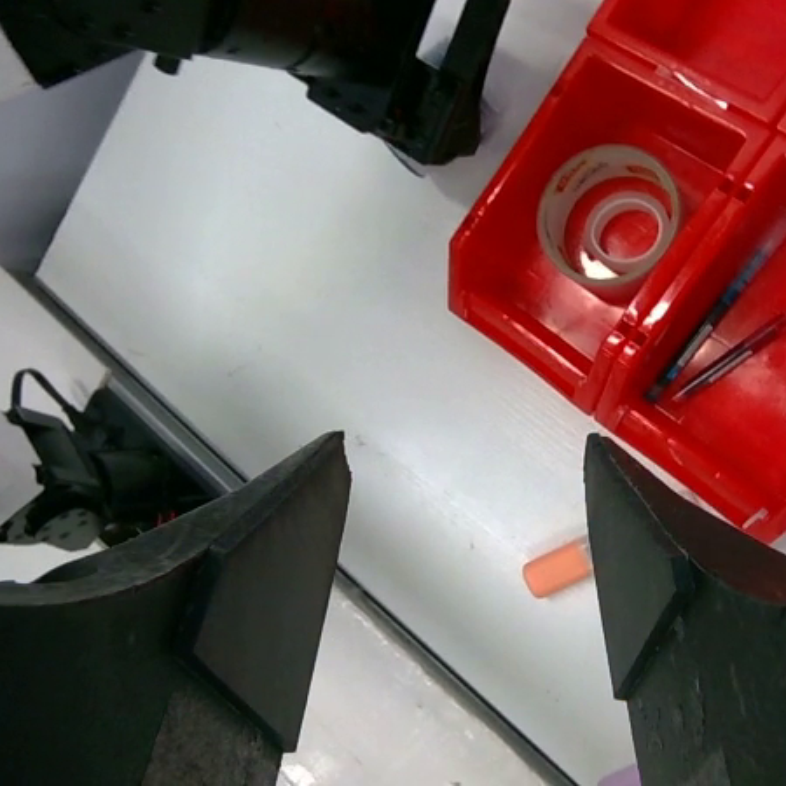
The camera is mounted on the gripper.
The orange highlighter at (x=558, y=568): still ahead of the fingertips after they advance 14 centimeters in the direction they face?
no
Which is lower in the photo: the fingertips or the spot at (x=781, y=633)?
the spot at (x=781, y=633)
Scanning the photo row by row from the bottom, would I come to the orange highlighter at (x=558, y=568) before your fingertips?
yes
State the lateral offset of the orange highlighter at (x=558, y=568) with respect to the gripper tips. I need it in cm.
right 4.7 centimeters
